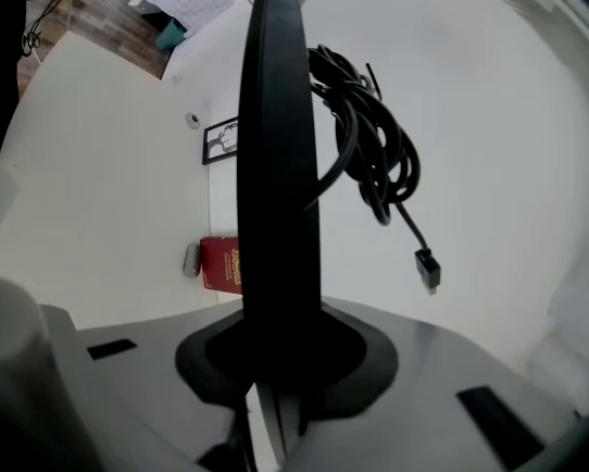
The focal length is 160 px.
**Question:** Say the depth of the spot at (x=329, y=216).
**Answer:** The depth is 41.8 centimeters.

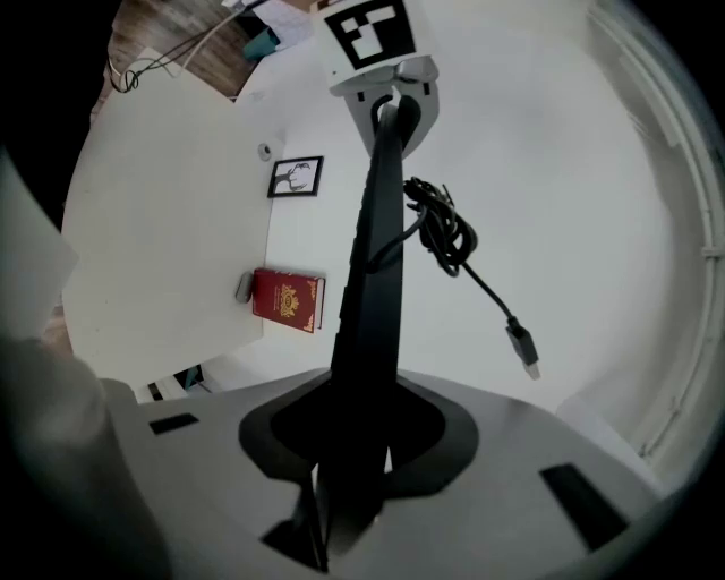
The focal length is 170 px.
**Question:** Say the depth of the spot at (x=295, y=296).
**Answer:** The depth is 52.2 centimeters.

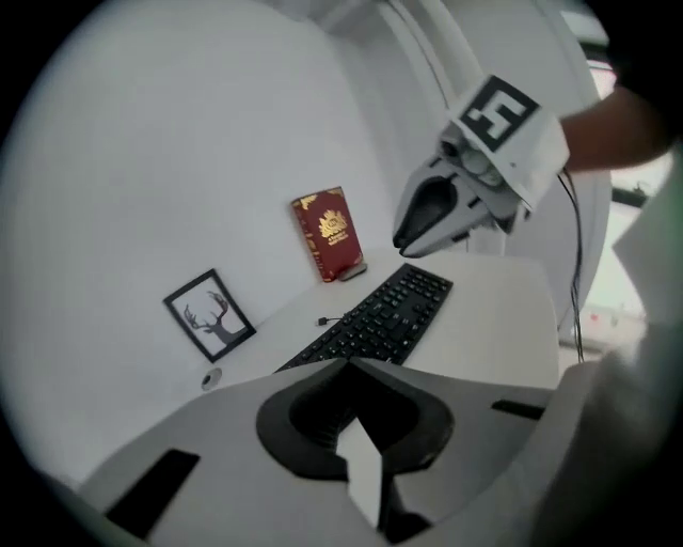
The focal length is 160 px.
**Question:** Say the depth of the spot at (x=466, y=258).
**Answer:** The depth is 39.1 centimeters.

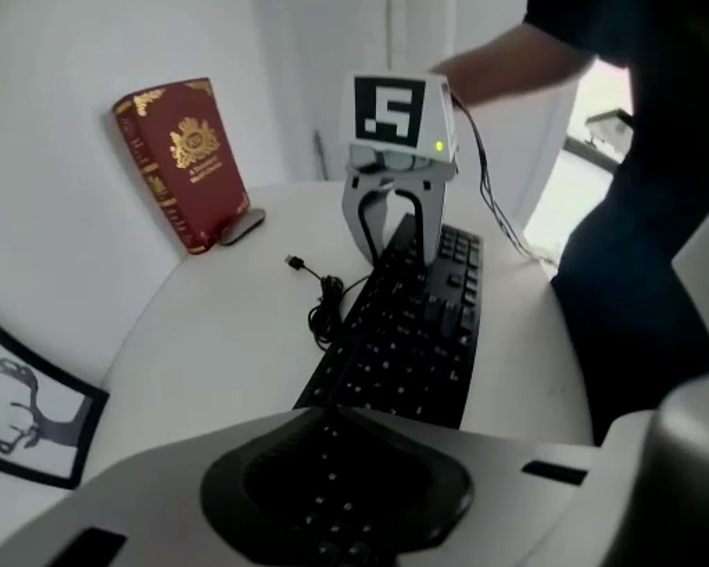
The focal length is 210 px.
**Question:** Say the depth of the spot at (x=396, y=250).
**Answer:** The depth is 26.8 centimeters.

